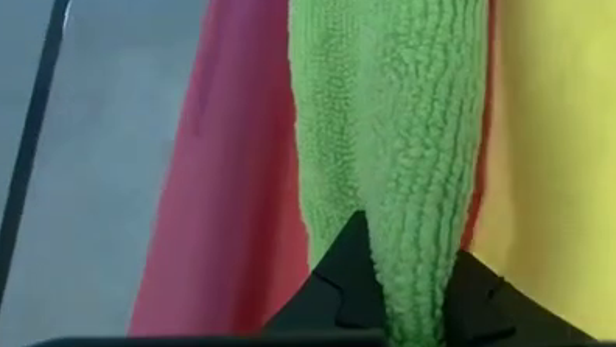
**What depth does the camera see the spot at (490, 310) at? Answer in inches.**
approx. 2.5 in

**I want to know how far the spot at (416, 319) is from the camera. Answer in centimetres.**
approx. 7.3 cm

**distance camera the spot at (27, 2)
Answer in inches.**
approx. 67.5 in

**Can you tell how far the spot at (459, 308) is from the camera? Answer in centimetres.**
approx. 6.5 cm

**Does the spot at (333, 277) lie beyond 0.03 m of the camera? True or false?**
true

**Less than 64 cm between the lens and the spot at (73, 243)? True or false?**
false

